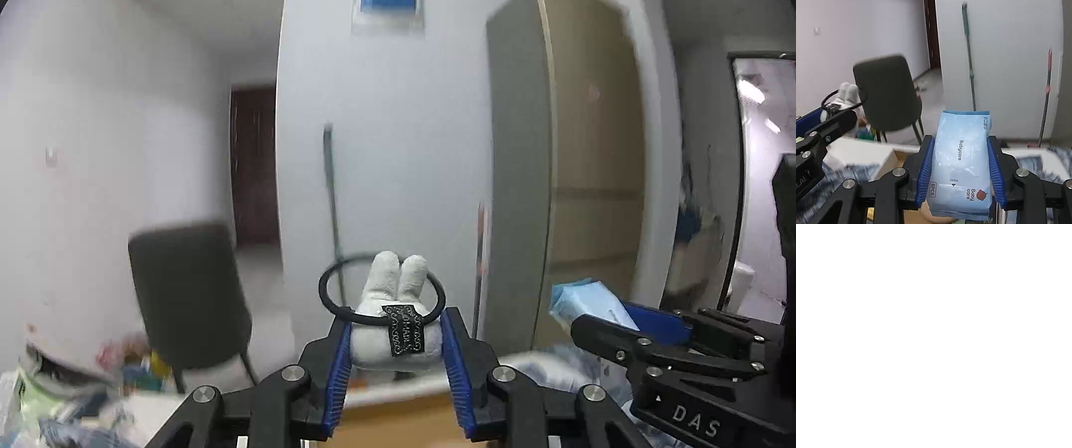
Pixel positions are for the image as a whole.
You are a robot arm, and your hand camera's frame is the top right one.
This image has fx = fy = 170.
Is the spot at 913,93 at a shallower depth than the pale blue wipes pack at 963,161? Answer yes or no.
no
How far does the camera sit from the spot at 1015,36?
approx. 102.4 centimetres
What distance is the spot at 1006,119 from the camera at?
approx. 135.2 centimetres
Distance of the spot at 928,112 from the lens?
approx. 233.3 centimetres
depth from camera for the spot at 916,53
approx. 358.2 centimetres
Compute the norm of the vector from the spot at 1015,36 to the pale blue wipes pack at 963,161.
approx. 121.0 centimetres
